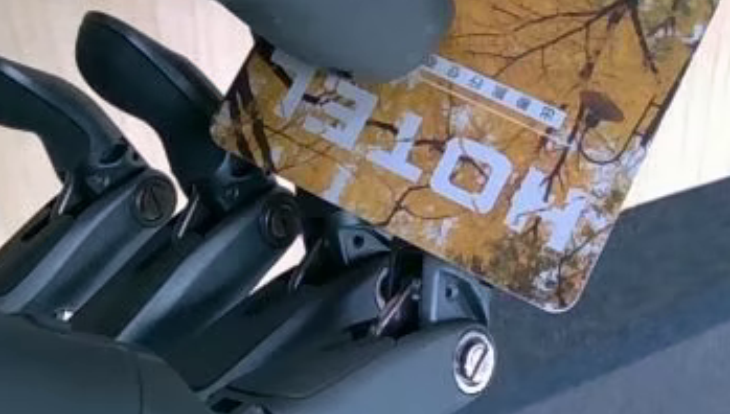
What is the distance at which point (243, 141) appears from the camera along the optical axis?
130 mm

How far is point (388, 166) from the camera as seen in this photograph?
0.411ft

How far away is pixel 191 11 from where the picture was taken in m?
0.251

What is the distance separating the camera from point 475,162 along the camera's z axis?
12.3 cm

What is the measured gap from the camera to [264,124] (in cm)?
12.9

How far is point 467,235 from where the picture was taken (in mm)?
123

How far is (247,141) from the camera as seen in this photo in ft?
0.424
